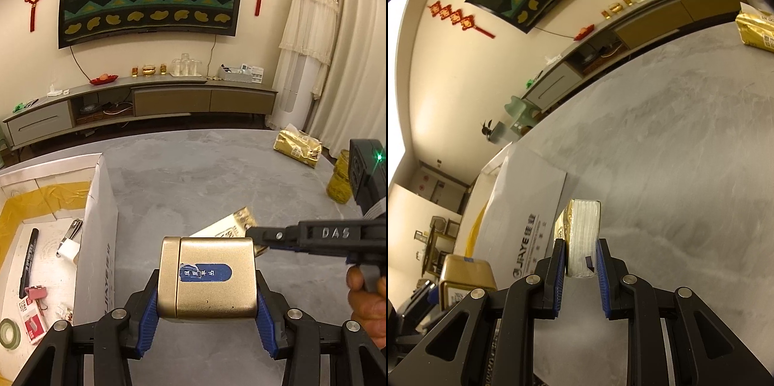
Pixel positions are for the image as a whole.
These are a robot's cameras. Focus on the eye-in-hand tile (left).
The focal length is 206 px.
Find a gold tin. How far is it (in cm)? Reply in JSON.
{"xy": [208, 279], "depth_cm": 10.2}
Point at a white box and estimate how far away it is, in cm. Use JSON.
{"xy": [99, 208], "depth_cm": 21.6}
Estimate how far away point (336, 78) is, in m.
1.215
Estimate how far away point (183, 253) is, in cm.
10.9
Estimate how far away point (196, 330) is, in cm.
22.7
